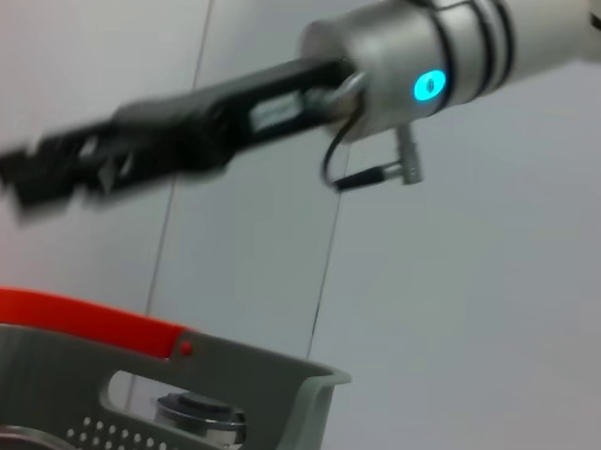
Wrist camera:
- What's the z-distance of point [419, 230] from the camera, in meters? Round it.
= 0.98
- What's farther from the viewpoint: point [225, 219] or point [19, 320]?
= point [225, 219]
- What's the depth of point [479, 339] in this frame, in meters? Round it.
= 0.92
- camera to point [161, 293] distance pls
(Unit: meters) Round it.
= 0.68
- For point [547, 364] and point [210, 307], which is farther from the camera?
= point [547, 364]
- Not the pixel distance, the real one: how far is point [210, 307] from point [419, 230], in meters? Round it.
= 0.34
